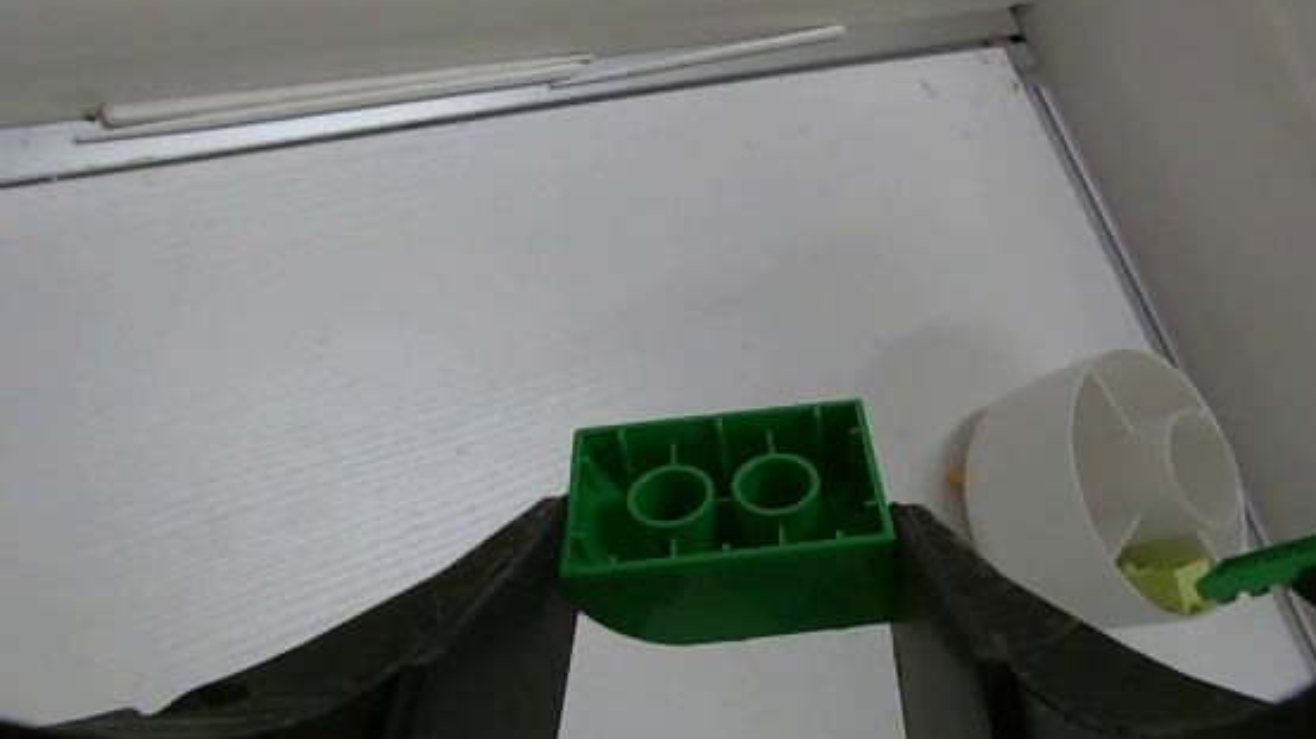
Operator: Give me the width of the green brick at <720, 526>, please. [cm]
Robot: 4.8 centimetres
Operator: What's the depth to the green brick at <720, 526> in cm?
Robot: 14.6 centimetres
